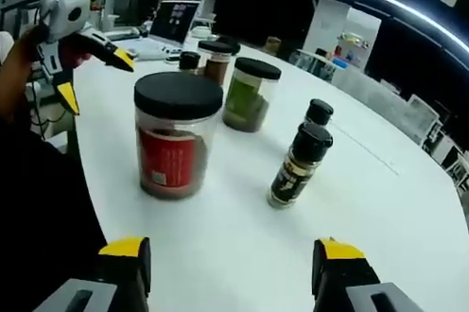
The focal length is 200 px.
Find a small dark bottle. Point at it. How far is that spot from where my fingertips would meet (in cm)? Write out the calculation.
Where the fingertips would meet: at (247, 229), depth ≈ 12.8 cm
Small dark bottle: at (312, 142), depth ≈ 18.0 cm
Ahead = object depth - fingertip depth = 18.0 - 12.8 = 5.2 cm
Right of the fingertips ≈ 6.7 cm
Down from the fingertips ≈ -6.1 cm
Distance = √(ahead² + right² + down²) = √(5.2² + 6.7² + (-6.1)²) = 10.4 cm
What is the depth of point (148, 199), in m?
0.207
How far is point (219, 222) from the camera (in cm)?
20.6
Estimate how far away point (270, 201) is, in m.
0.238
